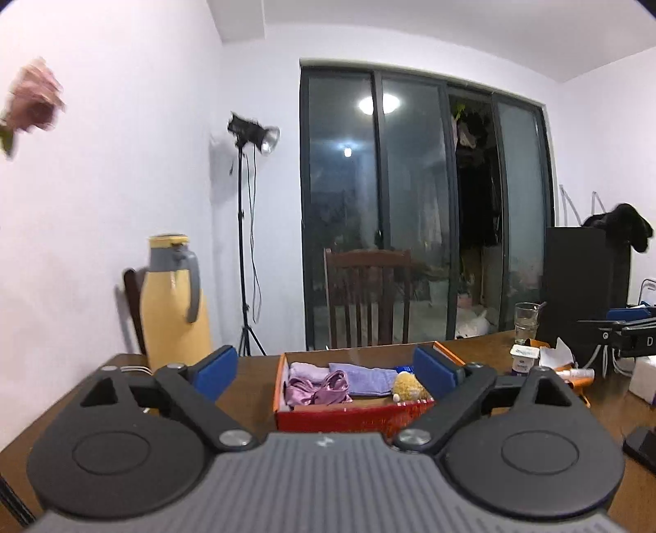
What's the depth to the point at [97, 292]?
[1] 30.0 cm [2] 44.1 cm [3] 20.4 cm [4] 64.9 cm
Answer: [4]
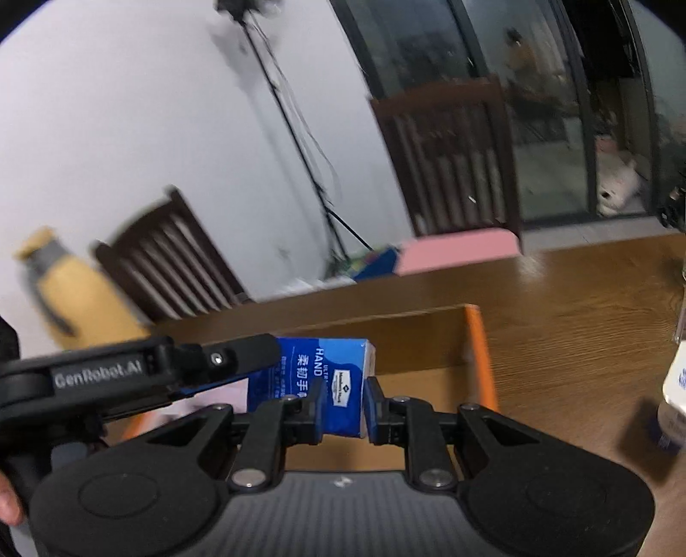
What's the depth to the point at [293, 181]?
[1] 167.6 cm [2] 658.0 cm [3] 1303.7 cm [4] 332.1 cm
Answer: [1]
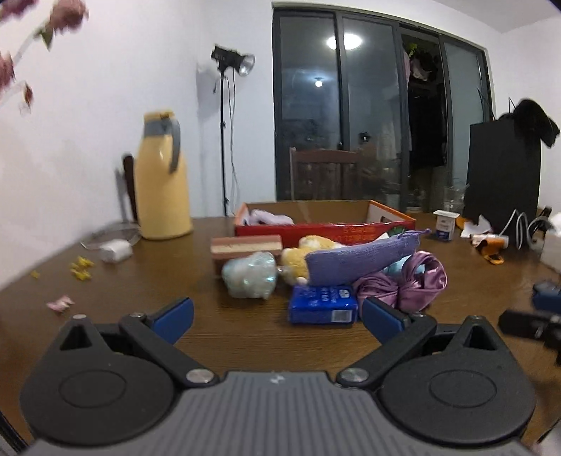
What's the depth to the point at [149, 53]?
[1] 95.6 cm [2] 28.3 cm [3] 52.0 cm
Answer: [1]
